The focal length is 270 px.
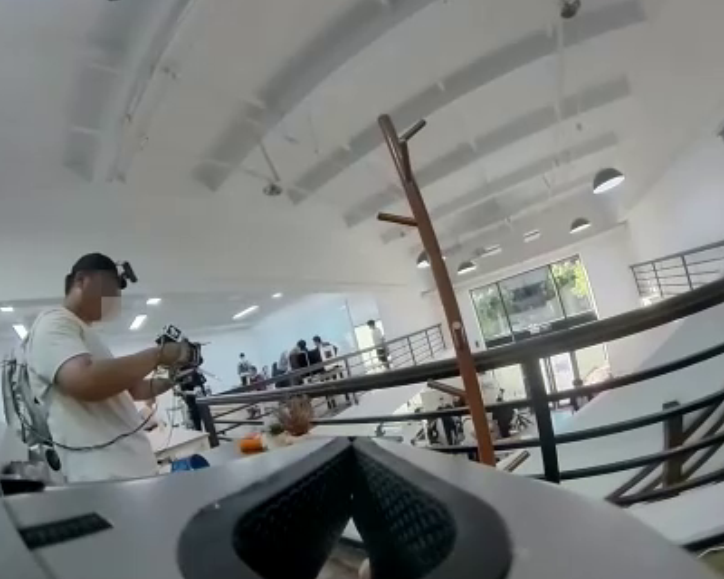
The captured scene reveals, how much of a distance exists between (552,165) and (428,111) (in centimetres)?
291.7

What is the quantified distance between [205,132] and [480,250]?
612.6cm

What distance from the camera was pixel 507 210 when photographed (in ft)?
18.600

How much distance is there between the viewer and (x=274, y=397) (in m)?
1.696

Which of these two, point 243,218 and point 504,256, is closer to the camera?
point 243,218

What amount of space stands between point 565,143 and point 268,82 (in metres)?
4.762

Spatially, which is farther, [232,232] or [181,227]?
[232,232]

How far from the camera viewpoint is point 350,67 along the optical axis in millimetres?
2395

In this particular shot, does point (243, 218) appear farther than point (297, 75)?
Yes

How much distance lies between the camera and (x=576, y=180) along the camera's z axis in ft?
15.743

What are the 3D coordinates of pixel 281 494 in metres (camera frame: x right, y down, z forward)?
(-0.021, 0.055, 0.060)

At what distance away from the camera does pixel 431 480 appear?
0.212 ft

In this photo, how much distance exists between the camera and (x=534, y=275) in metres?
6.068

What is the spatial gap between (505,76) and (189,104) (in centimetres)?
358.9

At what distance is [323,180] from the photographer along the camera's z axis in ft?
13.398

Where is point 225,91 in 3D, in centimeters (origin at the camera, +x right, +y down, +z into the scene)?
(-127.2, -190.4, 213.4)

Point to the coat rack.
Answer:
(437, 270)

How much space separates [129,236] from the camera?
9.938ft
